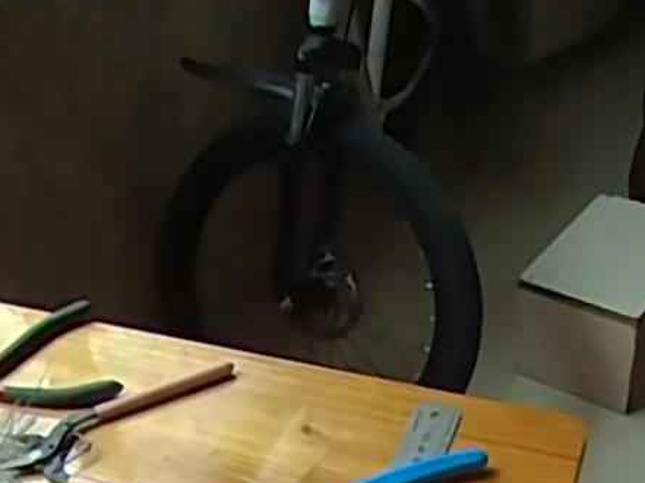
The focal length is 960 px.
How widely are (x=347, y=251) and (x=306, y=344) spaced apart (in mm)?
153

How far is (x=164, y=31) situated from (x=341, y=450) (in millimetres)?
1080

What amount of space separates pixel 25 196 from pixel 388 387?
94.3cm

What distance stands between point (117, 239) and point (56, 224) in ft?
0.33

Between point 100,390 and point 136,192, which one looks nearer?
point 100,390

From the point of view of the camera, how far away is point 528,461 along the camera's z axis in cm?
54.8

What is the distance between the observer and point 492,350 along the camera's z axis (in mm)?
1557

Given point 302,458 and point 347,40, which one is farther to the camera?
point 347,40

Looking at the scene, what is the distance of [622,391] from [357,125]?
0.61m

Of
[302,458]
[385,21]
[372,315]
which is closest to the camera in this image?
[302,458]

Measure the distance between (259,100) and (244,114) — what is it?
0.110ft

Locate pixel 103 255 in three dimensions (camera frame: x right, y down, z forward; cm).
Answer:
(-34.5, 2.2, 150.7)

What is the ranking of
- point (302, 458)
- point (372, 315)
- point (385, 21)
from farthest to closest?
point (385, 21), point (372, 315), point (302, 458)

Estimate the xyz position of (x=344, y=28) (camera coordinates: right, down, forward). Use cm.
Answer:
(3.4, -32.8, 151.3)

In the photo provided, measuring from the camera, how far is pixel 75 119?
1385 millimetres

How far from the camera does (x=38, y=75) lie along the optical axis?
1323mm

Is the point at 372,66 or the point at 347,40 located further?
the point at 372,66

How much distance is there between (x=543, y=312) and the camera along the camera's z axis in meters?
1.50

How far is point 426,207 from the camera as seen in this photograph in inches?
51.05

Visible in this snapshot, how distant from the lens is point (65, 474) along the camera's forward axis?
0.57 metres

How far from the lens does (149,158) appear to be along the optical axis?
1.51m

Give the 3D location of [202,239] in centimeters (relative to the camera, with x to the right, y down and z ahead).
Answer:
(-19.6, -0.3, 157.2)

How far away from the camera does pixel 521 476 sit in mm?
539
